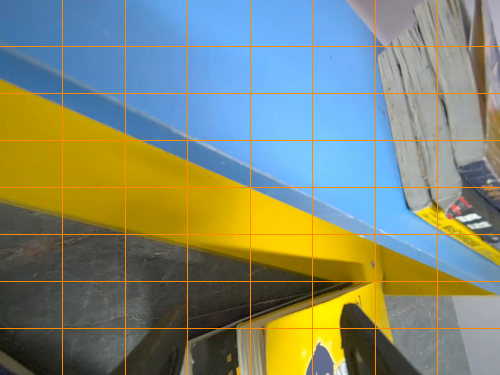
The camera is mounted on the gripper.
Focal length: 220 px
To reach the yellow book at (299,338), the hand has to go right.
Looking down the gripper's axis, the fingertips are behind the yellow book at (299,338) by 1.3 inches.
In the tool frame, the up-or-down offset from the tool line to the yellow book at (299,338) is 2.5 inches down.
